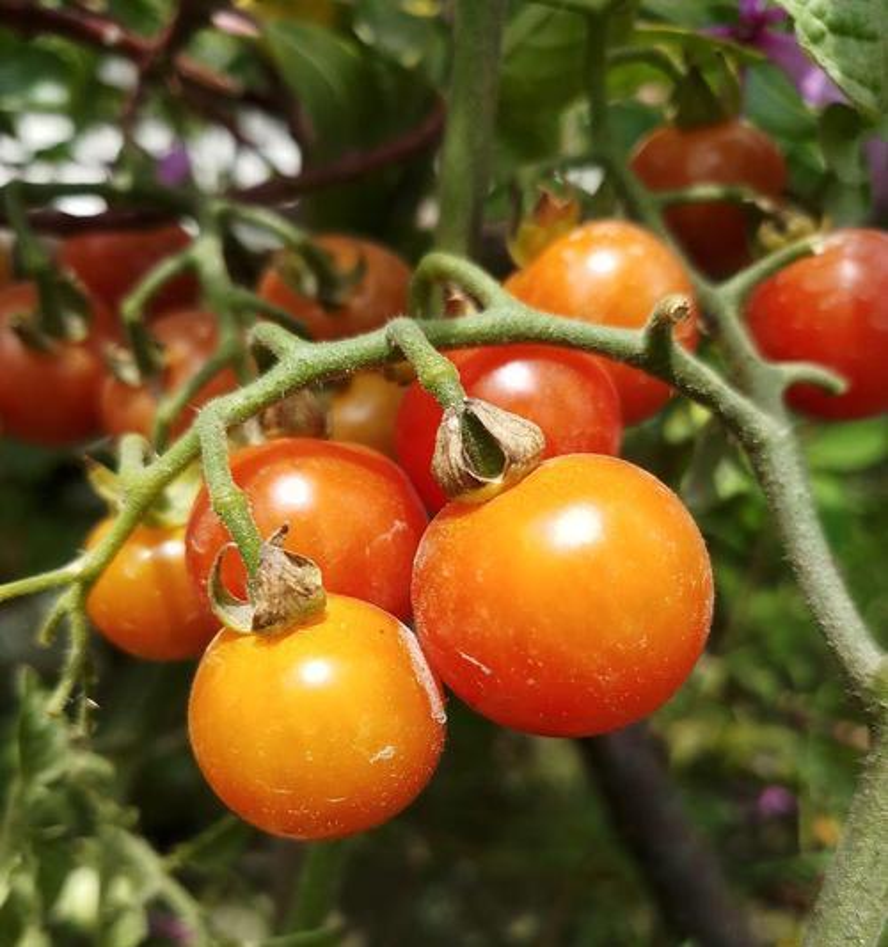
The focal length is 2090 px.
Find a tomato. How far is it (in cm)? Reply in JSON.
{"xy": [563, 599], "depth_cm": 17.9}
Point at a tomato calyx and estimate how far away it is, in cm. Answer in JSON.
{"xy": [269, 590], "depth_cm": 18.3}
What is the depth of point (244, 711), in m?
0.183
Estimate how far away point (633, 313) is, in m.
0.216
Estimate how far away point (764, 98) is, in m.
0.273
